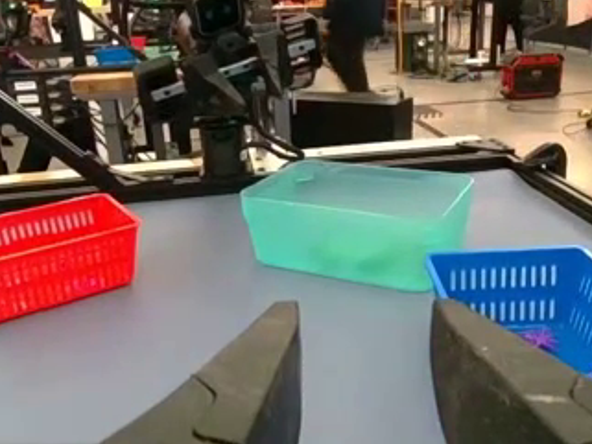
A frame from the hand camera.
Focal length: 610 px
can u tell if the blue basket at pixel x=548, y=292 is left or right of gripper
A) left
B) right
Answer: B
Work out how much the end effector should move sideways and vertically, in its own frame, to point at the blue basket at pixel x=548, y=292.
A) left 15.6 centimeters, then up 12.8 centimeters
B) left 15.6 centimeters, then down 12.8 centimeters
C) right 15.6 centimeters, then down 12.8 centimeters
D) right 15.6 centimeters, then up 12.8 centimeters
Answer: C
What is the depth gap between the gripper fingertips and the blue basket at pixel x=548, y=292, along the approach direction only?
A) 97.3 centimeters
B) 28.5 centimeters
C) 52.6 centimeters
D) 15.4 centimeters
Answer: B
